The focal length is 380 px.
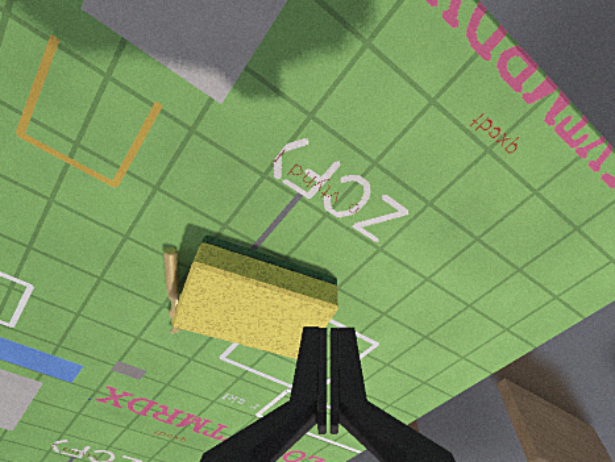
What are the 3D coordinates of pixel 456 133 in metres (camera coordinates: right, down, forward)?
(0.075, -0.049, 0.183)

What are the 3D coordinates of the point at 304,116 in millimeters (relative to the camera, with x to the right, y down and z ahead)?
(-1, -55, 181)

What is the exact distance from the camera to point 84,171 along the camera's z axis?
20.5 cm

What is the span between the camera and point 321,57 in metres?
0.165

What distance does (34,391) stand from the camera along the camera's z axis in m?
0.328

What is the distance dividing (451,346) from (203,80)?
9.61 inches

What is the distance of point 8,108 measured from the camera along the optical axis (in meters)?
0.186

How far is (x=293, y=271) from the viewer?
0.231 meters

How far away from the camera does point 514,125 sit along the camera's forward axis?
0.588ft

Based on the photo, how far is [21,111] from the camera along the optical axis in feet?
0.611

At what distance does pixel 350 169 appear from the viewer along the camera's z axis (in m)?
0.197

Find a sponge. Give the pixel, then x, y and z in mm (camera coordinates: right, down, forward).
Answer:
(253, 298), at (-29, 37, 220)

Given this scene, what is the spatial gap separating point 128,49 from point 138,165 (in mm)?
57
